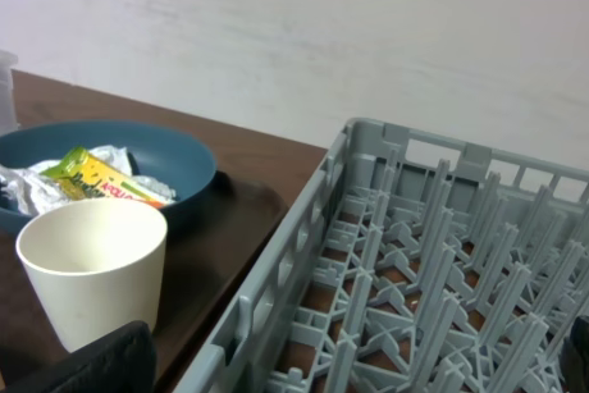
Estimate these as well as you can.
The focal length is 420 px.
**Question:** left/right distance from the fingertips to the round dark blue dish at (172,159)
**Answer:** I need to move sideways to line up with the round dark blue dish, and the move is 20.2 cm left.

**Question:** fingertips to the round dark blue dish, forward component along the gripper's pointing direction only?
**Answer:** The round dark blue dish lies ahead of the gripper tips, along the gripper axis, by 36.6 cm.

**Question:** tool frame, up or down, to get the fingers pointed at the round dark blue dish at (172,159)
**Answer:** In the gripper frame, pointing straight at the round dark blue dish at (172,159) requires the gripper to move down.

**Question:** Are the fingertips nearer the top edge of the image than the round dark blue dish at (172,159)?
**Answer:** No.

